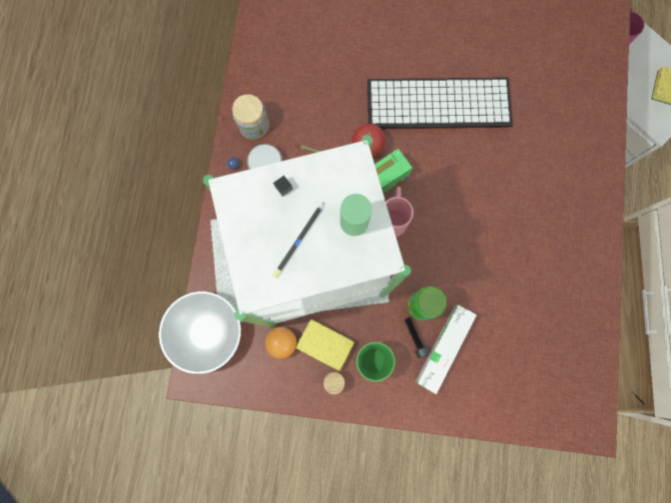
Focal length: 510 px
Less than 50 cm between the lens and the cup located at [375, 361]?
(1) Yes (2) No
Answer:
2
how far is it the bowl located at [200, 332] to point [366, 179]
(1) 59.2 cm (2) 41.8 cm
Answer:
1
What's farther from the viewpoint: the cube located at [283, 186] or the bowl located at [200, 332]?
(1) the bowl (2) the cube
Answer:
1
